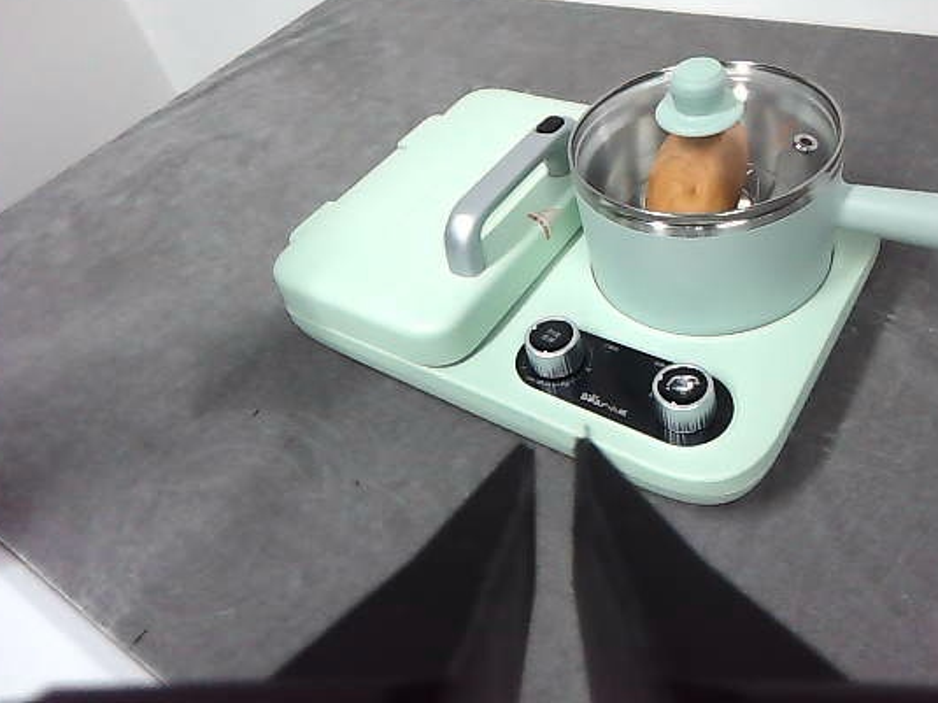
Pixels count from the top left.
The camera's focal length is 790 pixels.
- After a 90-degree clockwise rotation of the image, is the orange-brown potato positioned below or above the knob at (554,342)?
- below
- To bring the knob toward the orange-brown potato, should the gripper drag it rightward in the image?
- yes
